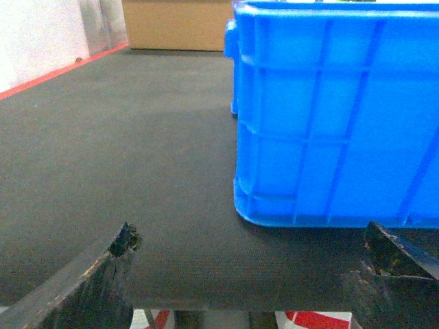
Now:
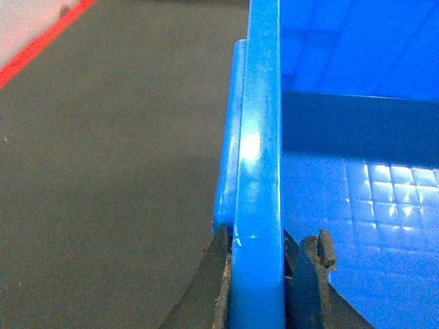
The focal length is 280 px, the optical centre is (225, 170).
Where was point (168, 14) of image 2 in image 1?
[164, 59]
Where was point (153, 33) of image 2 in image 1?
[154, 66]
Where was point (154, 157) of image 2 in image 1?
[164, 108]
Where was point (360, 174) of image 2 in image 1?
hidden
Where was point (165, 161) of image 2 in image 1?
[174, 109]
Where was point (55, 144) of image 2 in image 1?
[78, 106]
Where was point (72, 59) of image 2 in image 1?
[88, 76]
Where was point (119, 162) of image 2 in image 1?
[135, 111]
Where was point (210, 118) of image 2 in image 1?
[207, 94]
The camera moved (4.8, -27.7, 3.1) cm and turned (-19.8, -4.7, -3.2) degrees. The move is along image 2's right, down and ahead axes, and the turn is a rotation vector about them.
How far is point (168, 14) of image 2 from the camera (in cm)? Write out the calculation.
Same point in image 1: (164, 59)
Lens distortion: small
Corrected for the turn = (164, 59) rotated by (19.8, 4.7, 3.2) degrees = (187, -78)
Parallax in y = -78 − 14 = -92 px
Pixels from centre = -78 − 170 = -248 px
Depth = (focal length × move down − pixels from centre × move ahead) / parallax = (280 × (-27.7) − (-248) × 3.1) / (-92) = (-7756 − (-768.8)) / (-92) = -6987.2 / (-92) = 75.9 cm
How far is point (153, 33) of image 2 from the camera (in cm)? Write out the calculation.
Same point in image 1: (154, 66)
Lens distortion: small
Corrected for the turn = (154, 66) rotated by (19.8, 4.7, 3.2) degrees = (175, -67)
Parallax in y = -67 − 33 = -100 px
Pixels from centre = -67 − 170 = -237 px
Depth = (focal length × move down − pixels from centre × move ahead) / parallax = (280 × (-27.7) − (-237) × 3.1) / (-100) = (-7756 − (-734.7)) / (-100) = -7021.3 / (-100) = 70.2 cm
